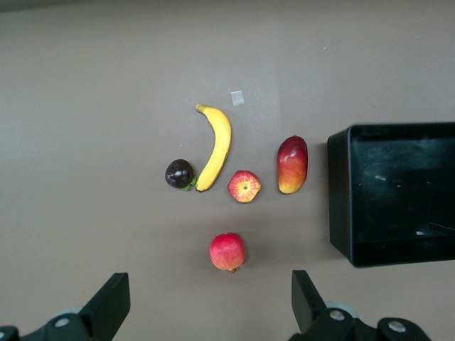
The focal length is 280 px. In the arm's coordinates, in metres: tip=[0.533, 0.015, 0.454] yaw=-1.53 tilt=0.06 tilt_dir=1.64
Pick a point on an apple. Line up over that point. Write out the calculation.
Apple: at (244, 187)
Spot straight below the gripper: (236, 186)
Offset right in the picture ≈ 0.016 m
Offset up in the picture ≈ -0.003 m
Picture right, in the arm's axes = (cos(yaw), sin(yaw)) = (cos(-1.53), sin(-1.53)) = (0.041, -0.999)
Picture up, in the arm's axes = (-sin(yaw), cos(yaw)) = (0.999, 0.041)
Move = offset right * picture right + offset up * picture up = 0.016 * (0.041, -0.999) + (-0.003) * (0.999, 0.041) = (-0.002, -0.016) m
Target = tip + move = (0.533, 0.015) + (-0.002, -0.016) = (0.531, -0.001) m
Distance to move = sqrt((-0.002)^2 + (-0.016)^2) = 0.016 m
Lined up to begin with (within 0.02 m)? 0.016 < 0.02, so yes
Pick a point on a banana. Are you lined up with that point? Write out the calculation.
Banana: at (217, 146)
Spot straight below the gripper: (236, 186)
Offset right in the picture ≈ -0.040 m
Offset up in the picture ≈ 0.081 m
Picture right, in the arm's axes = (cos(yaw), sin(yaw)) = (cos(-1.53), sin(-1.53)) = (0.041, -0.999)
Picture up, in the arm's axes = (-sin(yaw), cos(yaw)) = (0.999, 0.041)
Move = offset right * picture right + offset up * picture up = -0.040 * (0.041, -0.999) + 0.081 * (0.999, 0.041) = (0.079, 0.043) m
Target = tip + move = (0.533, 0.015) + (0.079, 0.043) = (0.612, 0.058) m
Distance to move = sqrt(0.079^2 + 0.043^2) = 0.090 m
Lined up (within 0.02 m)? 0.090 >= 0.02, so no
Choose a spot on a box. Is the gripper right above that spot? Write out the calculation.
Box: at (340, 192)
Spot straight below the gripper: (236, 186)
Offset right in the picture ≈ 0.199 m
Offset up in the picture ≈ -0.010 m
Picture right, in the arm's axes = (cos(yaw), sin(yaw)) = (cos(-1.53), sin(-1.53)) = (0.041, -0.999)
Picture up, in the arm's axes = (-sin(yaw), cos(yaw)) = (0.999, 0.041)
Move = offset right * picture right + offset up * picture up = 0.199 * (0.041, -0.999) + (-0.010) * (0.999, 0.041) = (-0.002, -0.199) m
Target = tip + move = (0.533, 0.015) + (-0.002, -0.199) = (0.531, -0.184) m
Distance to move = sqrt((-0.002)^2 + (-0.199)^2) = 0.199 m
Lined up (within 0.02 m)? 0.199 >= 0.02, so no
